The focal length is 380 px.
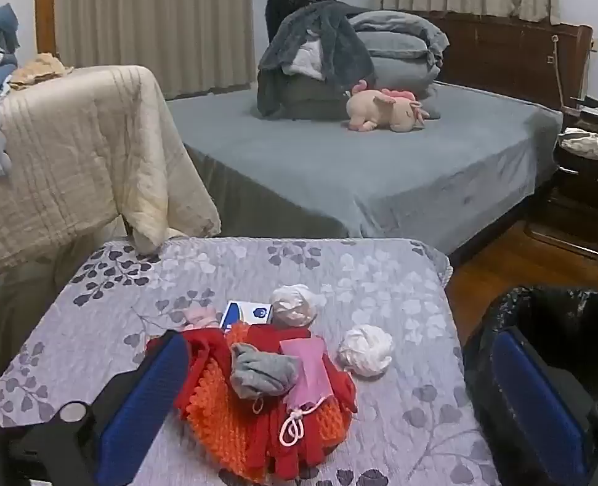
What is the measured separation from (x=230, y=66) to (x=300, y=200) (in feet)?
7.101

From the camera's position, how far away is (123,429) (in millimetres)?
78

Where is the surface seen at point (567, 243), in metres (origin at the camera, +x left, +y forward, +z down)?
(-1.194, 1.383, 0.018)

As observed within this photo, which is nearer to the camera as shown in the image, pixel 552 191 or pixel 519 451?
pixel 519 451

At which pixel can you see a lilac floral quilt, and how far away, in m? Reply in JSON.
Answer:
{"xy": [372, 475], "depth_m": 0.283}

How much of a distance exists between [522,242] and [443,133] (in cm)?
63.0

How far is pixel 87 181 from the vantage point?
1.900ft

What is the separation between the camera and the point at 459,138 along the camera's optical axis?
1267mm

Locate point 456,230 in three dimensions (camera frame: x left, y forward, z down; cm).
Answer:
(-51.2, 115.7, -3.7)

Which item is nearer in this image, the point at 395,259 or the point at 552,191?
the point at 395,259

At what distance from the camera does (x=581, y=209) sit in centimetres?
163.8

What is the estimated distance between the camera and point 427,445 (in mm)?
300

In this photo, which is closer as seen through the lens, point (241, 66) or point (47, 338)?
point (47, 338)

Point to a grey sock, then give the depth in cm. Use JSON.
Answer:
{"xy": [262, 371], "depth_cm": 28.5}

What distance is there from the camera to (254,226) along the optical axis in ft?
3.695

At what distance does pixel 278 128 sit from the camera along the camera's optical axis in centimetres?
143.8

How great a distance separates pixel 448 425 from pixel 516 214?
1.648 metres

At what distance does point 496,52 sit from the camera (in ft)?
6.743

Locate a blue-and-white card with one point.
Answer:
[249, 313]

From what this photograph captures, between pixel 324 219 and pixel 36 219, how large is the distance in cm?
59.6
